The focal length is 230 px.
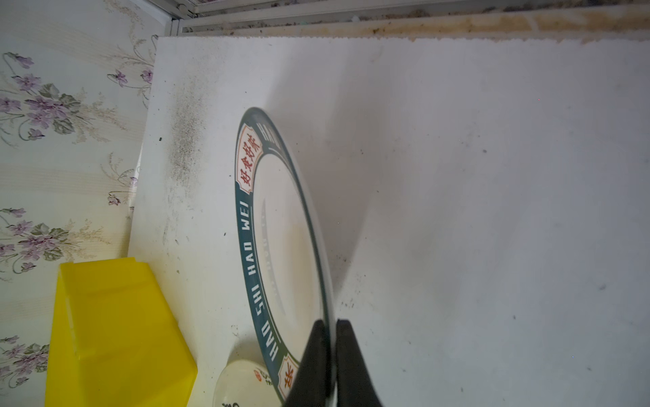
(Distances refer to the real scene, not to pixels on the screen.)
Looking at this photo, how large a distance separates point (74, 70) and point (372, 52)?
1.597 feet

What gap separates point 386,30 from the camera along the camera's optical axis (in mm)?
168

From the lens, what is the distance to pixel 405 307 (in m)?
0.141

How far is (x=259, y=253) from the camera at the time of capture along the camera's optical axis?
204 mm

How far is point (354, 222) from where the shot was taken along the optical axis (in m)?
0.163

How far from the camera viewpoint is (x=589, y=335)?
9.7 centimetres

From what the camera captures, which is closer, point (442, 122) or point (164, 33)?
point (442, 122)

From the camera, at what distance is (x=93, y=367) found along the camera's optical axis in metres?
0.231

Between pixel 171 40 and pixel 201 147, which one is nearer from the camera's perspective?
pixel 201 147

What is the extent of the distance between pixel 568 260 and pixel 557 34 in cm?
10.5

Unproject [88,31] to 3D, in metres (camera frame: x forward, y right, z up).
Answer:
(0.356, -0.376, 0.249)

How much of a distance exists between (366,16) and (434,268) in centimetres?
18.2

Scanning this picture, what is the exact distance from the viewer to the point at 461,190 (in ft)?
0.412

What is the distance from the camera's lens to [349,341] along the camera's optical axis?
79 millimetres

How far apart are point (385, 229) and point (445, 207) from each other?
0.038 m

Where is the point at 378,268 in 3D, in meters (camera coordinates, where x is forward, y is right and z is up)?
(0.152, 0.033, -0.041)

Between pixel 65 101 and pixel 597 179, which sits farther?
pixel 65 101
